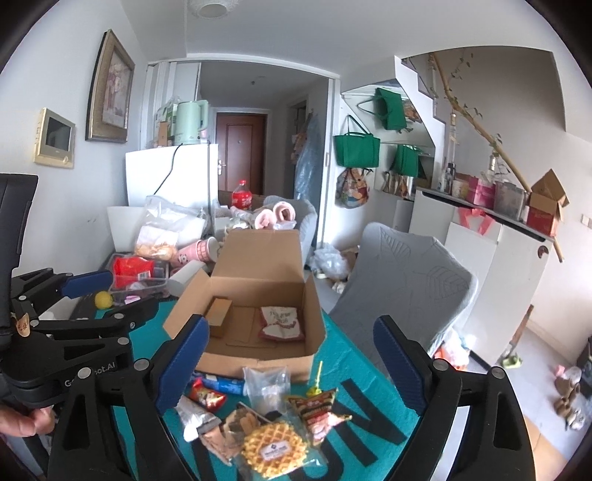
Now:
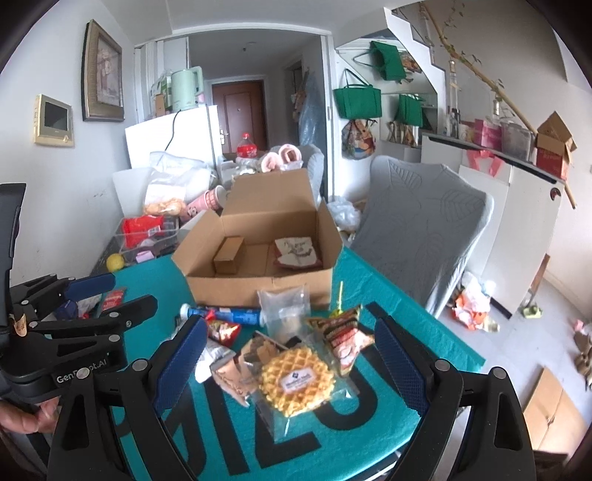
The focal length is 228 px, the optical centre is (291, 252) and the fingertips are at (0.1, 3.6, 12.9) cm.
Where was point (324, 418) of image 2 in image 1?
[297, 480]
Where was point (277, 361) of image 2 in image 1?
[258, 434]
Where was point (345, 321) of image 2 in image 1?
[320, 404]
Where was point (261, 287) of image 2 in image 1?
[246, 364]
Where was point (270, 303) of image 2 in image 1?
[254, 380]
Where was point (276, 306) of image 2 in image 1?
[259, 384]
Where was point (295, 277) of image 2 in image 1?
[278, 359]
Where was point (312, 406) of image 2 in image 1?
[287, 471]
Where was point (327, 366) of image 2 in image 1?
[302, 439]
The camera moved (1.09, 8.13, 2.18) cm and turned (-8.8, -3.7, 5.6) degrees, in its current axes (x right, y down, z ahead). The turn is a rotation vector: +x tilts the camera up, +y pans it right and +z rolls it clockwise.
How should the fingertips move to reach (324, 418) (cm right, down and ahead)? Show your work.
In image 1: (297, 480)
Lens distortion: too large to triangulate
Depth ~ 21.8 cm
Right of the camera ~ 4.0 cm
Down from the camera ~ 19.9 cm
Offset = (right, down, depth) - fingertips = (4.0, 19.9, 21.8) - (0.1, 3.6, 12.9) = (3.9, 16.3, 8.9) cm
If I closed now, would that point be between the fingertips? no
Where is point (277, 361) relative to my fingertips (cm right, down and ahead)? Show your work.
In image 1: (258, 434)
Lens distortion: too large to triangulate
Depth ~ 25.5 cm
Right of the camera ~ -1.7 cm
Down from the camera ~ 13.3 cm
Offset = (right, down, depth) - fingertips = (-1.7, 13.3, 25.5) - (0.1, 3.6, 12.9) = (-1.8, 9.7, 12.6) cm
If I closed now, would that point be between the fingertips? no
